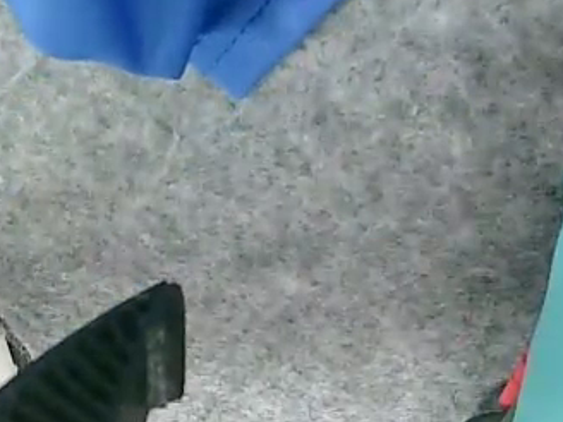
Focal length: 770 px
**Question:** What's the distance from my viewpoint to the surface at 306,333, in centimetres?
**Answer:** 22.0 cm, roughly.

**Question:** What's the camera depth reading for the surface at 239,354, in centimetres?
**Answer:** Approximately 22.8 cm.

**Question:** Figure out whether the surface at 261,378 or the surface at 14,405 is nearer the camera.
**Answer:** Looks like the surface at 14,405.

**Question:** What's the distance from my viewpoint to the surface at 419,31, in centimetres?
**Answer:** Approximately 16.7 cm.

